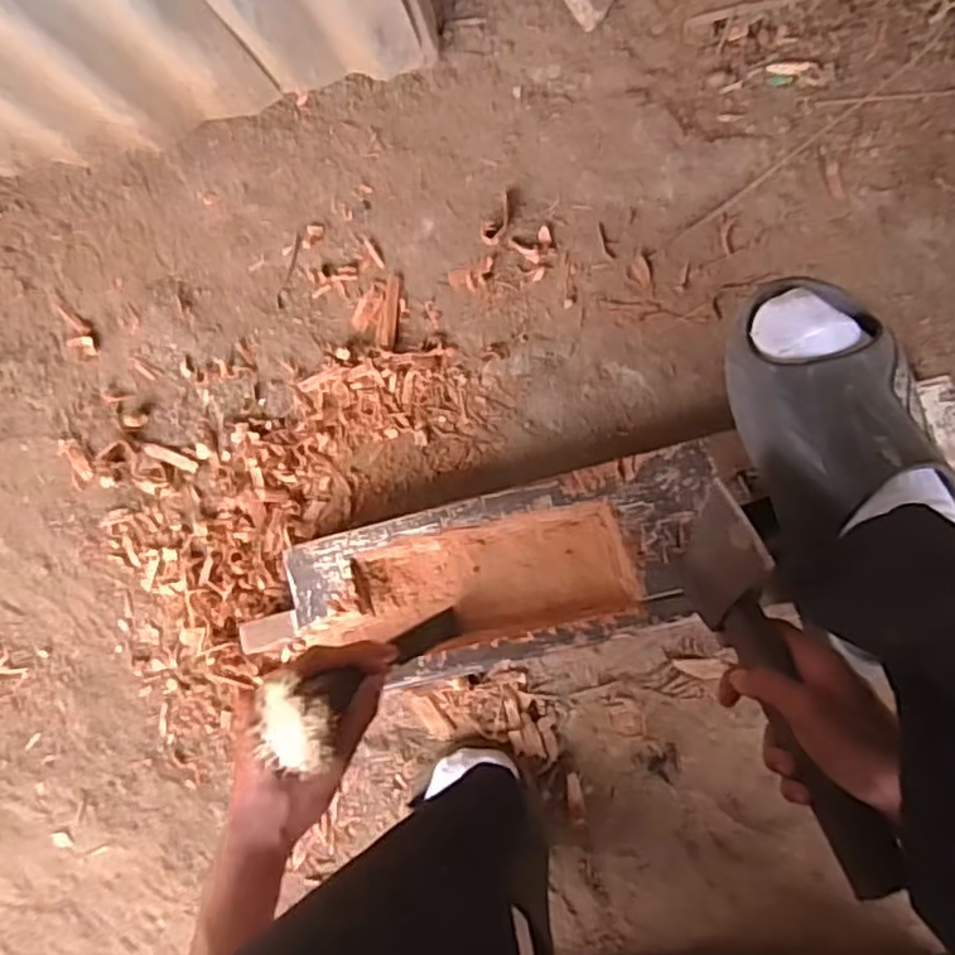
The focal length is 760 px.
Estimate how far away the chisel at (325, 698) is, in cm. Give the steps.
Edges: (283, 775), (451, 606)
Actual size ≈ 17.4 cm
Size in pixels = √((451 - 283)² + (775 - 606)²) = 238 px
Depth = focal length × actual size / size in pixels = 760 × 17.4 / 238 = 55.6 cm
